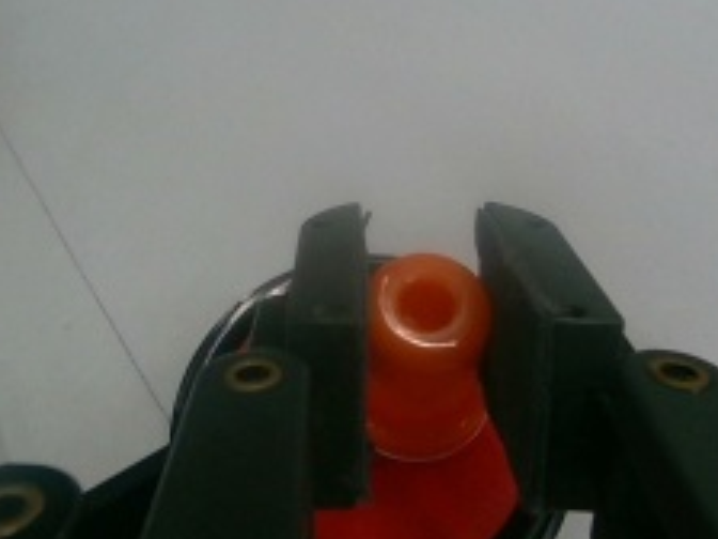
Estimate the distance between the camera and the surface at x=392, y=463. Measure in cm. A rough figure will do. 10 cm
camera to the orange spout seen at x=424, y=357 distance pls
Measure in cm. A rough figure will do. 9 cm
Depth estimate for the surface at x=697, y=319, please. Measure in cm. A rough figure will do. 15 cm
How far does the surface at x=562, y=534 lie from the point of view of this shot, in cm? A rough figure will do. 11 cm
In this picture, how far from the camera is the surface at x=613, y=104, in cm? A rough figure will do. 18 cm
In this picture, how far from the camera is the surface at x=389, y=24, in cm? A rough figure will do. 20 cm
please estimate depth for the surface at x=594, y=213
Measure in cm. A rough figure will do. 16 cm
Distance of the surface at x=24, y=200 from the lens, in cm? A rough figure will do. 17 cm
